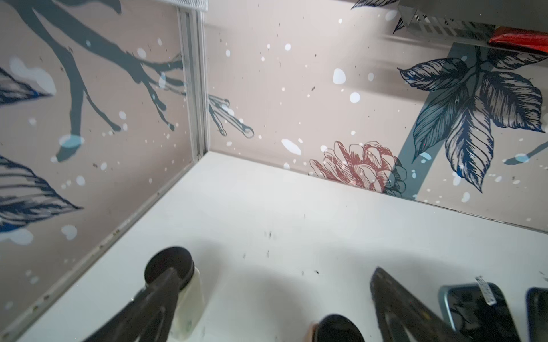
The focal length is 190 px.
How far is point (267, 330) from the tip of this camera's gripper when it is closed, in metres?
0.209

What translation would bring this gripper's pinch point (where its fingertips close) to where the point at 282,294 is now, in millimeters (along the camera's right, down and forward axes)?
(15, 124, 187)

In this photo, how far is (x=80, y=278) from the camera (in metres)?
0.262

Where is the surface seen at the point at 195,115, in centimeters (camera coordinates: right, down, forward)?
(-21.6, -13.3, 53.6)

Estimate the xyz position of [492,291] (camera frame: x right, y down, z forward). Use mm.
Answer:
(207, 110, 181)

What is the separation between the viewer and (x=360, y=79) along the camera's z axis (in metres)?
0.446

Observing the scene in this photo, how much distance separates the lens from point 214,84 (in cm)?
51.6

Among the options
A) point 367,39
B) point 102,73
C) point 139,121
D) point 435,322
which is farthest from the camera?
point 367,39

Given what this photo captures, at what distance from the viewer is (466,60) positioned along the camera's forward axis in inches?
15.43

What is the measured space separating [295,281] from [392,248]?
0.211m

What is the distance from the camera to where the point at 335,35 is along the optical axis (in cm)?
41.7

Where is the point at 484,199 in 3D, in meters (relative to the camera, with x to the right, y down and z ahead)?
(0.556, 0.082, 0.505)

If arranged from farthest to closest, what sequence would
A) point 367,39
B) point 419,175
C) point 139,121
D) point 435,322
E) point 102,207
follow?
1. point 419,175
2. point 367,39
3. point 139,121
4. point 102,207
5. point 435,322

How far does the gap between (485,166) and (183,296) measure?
26.92 inches

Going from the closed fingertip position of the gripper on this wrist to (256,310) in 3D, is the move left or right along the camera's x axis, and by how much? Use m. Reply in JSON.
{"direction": "left", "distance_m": 0.022}

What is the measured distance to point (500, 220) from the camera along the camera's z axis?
0.516 metres

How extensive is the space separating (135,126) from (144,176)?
0.347ft

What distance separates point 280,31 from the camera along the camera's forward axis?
432 mm

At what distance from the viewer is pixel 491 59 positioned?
0.383 meters

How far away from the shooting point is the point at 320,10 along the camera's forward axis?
402 millimetres

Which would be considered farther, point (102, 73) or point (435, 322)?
point (102, 73)

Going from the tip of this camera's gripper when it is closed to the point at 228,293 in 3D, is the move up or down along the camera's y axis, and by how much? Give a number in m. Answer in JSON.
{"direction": "down", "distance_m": 0.117}

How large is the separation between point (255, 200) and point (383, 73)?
0.391 m

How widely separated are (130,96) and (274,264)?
14.98 inches

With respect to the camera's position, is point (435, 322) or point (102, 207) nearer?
point (435, 322)

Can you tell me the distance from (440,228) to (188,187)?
576 mm
